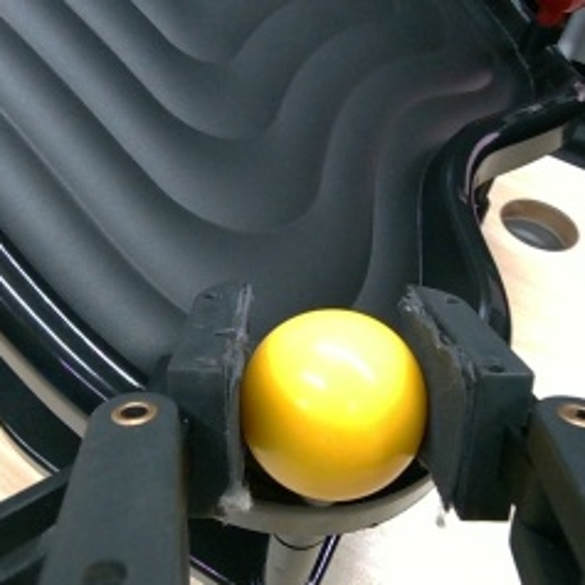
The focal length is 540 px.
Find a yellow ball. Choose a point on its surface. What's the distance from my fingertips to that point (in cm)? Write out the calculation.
Where the fingertips would meet: pixel (320, 326), depth ≈ 11.2 cm
Yellow ball: pixel (334, 403), depth ≈ 8.0 cm
Ahead = object depth - fingertip depth = 8.0 - 11.2 = -3.2 cm
Right of the fingertips ≈ 0.0 cm
Down from the fingertips ≈ 1.0 cm
Straight-line distance = √(ahead² + right² + down²) = √((-3.2)² + 0.0² + 1.0²) = 3.4 cm
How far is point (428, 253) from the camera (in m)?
0.160
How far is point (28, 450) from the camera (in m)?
0.214
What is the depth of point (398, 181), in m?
0.178
